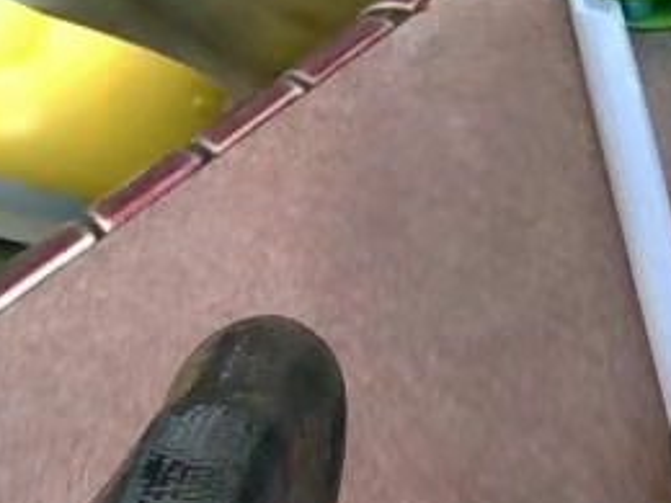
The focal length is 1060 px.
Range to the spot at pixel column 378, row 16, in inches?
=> 6.8in
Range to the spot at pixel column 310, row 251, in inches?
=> 5.5in
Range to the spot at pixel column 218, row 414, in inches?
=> 3.3in
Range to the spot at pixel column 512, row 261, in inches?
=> 5.1in
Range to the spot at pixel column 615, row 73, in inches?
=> 5.6in
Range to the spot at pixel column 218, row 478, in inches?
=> 2.9in
